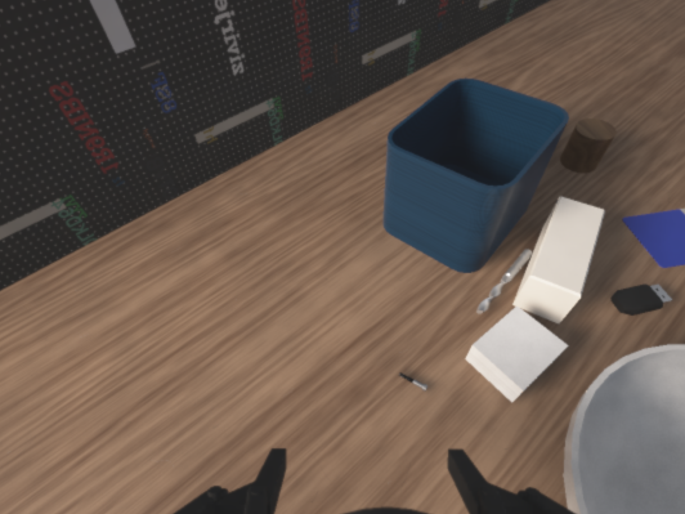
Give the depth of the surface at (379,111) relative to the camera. 45.2 cm
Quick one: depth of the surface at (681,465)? 21.3 cm
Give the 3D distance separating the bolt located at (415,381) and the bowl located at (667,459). 14.2 cm
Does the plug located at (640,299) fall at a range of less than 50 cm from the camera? Yes
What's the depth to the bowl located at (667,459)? 21.5 cm
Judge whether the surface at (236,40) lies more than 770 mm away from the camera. No
